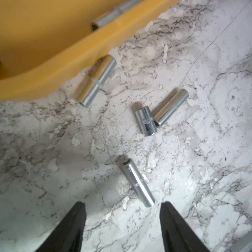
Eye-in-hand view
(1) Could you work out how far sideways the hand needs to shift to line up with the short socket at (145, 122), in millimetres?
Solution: Roughly 24 millimetres right for the short socket at (145, 122).
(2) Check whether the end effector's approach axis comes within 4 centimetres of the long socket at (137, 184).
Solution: yep
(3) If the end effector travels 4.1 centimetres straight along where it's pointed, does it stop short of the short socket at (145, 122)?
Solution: yep
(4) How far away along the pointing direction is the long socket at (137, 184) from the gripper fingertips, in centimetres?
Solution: 2.9 centimetres along the approach axis.
